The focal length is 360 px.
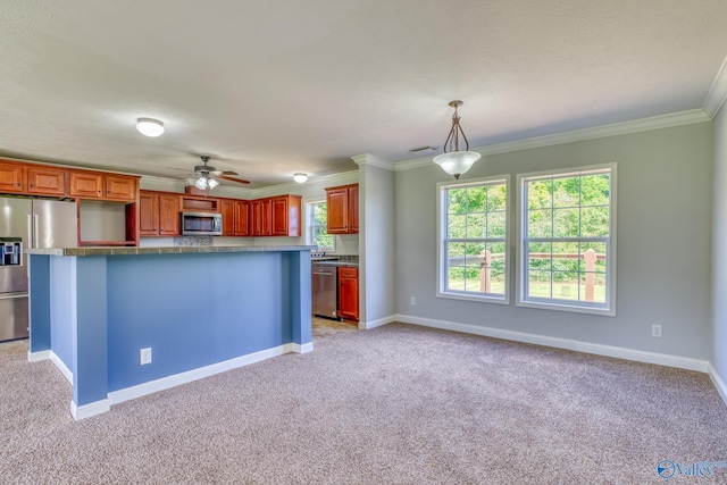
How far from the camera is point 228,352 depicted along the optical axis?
3424 mm

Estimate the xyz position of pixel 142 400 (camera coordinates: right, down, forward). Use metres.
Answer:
(-1.70, 1.22, 2.75)

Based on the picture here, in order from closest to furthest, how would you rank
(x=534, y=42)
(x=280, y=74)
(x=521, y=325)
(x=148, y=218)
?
1. (x=534, y=42)
2. (x=280, y=74)
3. (x=521, y=325)
4. (x=148, y=218)

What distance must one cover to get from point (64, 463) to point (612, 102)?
4.66m

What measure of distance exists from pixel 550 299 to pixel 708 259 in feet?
4.72

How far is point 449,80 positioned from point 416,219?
9.11 feet

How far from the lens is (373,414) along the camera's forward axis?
2.54 meters

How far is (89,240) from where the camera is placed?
5707 millimetres

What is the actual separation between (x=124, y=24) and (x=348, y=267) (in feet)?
12.9

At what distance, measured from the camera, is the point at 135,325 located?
283cm

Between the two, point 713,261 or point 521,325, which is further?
point 521,325

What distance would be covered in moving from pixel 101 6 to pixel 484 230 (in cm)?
427

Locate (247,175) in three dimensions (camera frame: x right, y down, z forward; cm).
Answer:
(-208, -120, 640)

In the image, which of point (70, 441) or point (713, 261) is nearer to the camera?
point (70, 441)

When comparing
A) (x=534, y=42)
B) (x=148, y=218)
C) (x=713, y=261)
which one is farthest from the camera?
(x=148, y=218)

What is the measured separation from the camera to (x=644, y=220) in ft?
11.8

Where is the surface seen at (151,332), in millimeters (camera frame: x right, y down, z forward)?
(-1727, 731, 2914)

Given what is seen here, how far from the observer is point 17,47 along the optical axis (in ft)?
7.06

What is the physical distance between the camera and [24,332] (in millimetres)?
4629

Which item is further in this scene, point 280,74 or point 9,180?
point 9,180

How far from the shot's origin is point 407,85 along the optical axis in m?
2.78

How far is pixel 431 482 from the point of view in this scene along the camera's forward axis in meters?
1.82

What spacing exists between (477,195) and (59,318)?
483cm
